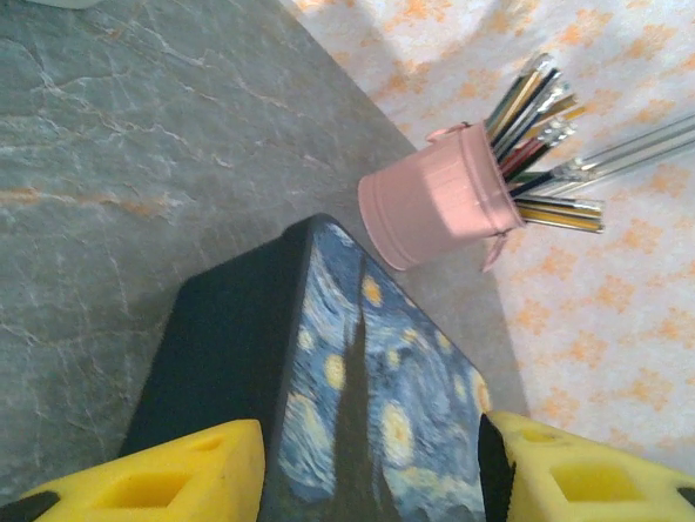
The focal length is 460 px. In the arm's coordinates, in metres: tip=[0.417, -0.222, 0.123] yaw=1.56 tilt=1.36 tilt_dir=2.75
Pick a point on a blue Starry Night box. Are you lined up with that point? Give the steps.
Blue Starry Night box: at (296, 336)
Going straight down, the gripper lands at: (64, 502)
Error right in the image ≈ 0.008 m
Error up in the image ≈ 0.037 m
Image right, in the arm's axes = (cos(yaw), sin(yaw)) = (cos(1.56), sin(1.56)) = (0.011, 1.000)
Image up, in the arm's axes = (-sin(yaw), cos(yaw)) = (-1.000, 0.011)
Move = error right × image right + error up × image up = 0.008 × (0.011, 1.000) + 0.037 × (-1.000, 0.011) = (-0.037, 0.008) m
New position = tip + move = (0.417, -0.222) + (-0.037, 0.008) = (0.380, -0.214) m
Distance to move = √((-0.037)² + 0.008²) = 0.038 m
Lined up (within 0.02 m)? 0.038 ≥ 0.02, so no
